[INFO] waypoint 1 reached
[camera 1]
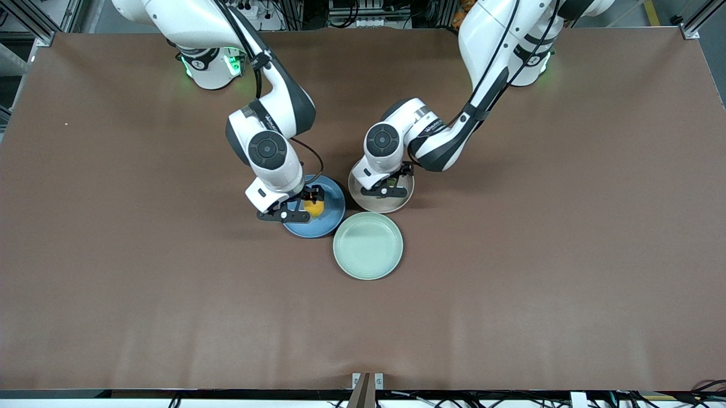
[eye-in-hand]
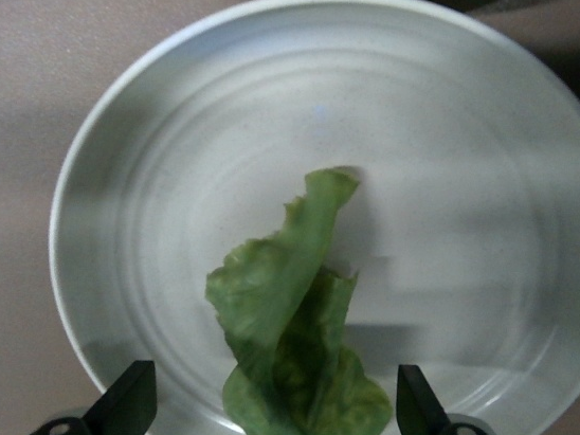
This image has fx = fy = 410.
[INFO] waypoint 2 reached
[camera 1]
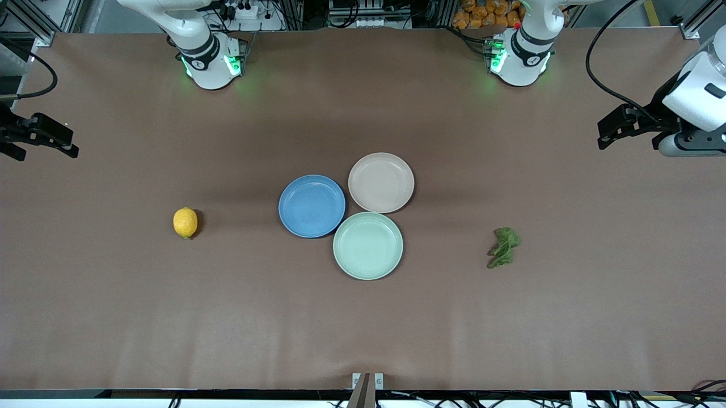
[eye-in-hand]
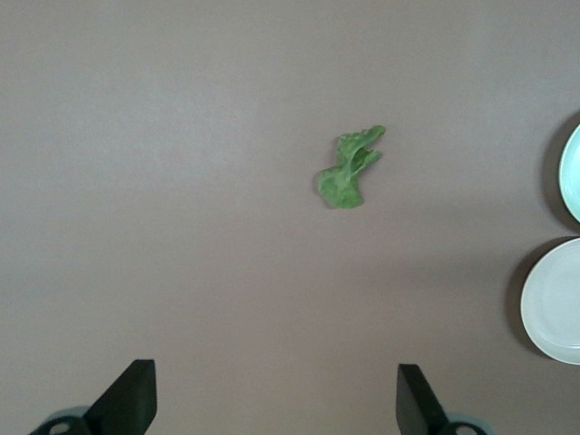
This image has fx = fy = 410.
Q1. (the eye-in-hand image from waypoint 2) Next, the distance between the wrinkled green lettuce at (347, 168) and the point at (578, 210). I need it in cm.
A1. roughly 34.0 cm

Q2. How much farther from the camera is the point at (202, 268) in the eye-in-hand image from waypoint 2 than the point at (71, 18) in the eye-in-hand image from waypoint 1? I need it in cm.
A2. 49.4 cm

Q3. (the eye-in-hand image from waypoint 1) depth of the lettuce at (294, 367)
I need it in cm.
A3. roughly 13.9 cm

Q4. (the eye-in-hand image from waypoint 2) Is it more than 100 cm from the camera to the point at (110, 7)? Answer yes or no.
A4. no

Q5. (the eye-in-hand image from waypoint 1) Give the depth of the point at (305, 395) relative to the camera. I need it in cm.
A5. roughly 13.9 cm

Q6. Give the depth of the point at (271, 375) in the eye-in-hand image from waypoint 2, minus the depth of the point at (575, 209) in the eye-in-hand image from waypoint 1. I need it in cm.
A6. 52.3 cm

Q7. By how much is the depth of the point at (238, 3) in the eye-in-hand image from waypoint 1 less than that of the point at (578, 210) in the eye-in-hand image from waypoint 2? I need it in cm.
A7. 43.6 cm

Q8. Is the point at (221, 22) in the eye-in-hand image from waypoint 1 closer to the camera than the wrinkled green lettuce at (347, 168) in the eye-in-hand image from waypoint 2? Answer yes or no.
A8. yes

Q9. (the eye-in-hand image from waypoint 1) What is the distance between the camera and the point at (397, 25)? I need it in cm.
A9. roughly 11.6 cm

